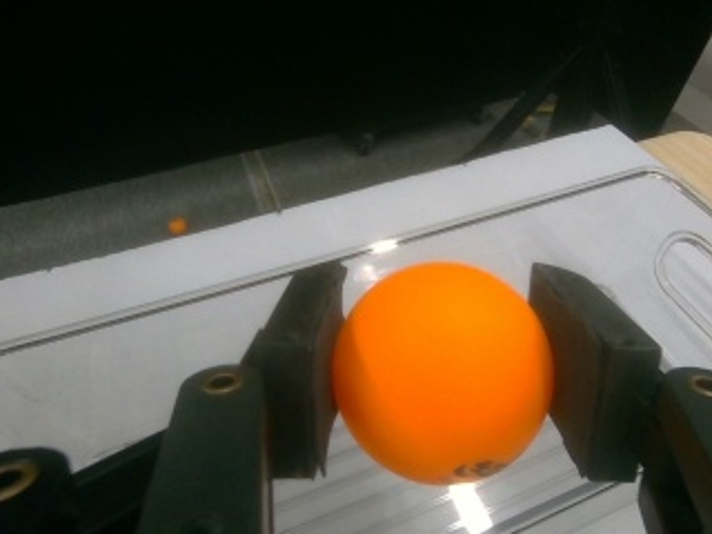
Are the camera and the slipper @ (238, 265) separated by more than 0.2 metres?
There isn't a slipper in this view.

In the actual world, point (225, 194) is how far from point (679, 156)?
1.125 metres

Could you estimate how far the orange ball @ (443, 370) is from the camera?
0.064 metres

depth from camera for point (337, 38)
1.046 metres

